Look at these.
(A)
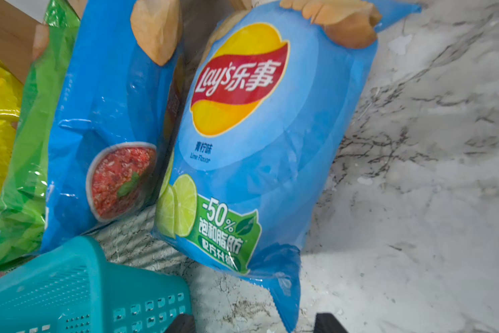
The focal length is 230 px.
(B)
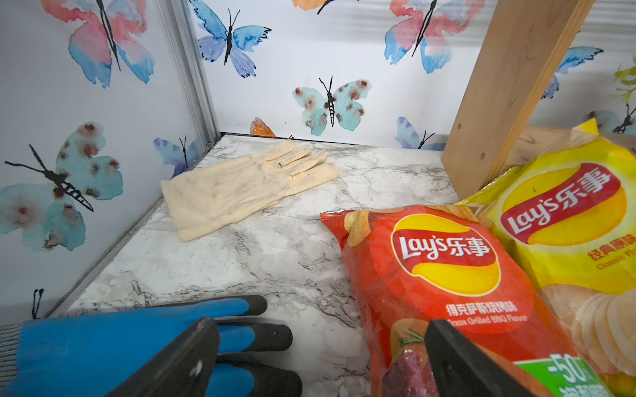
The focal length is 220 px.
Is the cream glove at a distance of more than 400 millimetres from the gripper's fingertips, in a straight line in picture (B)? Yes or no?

no

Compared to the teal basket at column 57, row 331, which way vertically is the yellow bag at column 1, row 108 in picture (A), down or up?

up

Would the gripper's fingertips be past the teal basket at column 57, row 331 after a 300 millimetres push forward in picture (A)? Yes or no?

yes

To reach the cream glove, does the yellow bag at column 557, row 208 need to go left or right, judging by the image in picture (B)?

left

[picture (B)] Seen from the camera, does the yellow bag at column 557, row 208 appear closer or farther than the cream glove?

closer

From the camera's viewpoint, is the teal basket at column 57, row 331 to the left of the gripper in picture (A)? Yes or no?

yes

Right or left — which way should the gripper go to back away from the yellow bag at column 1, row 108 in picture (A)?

right

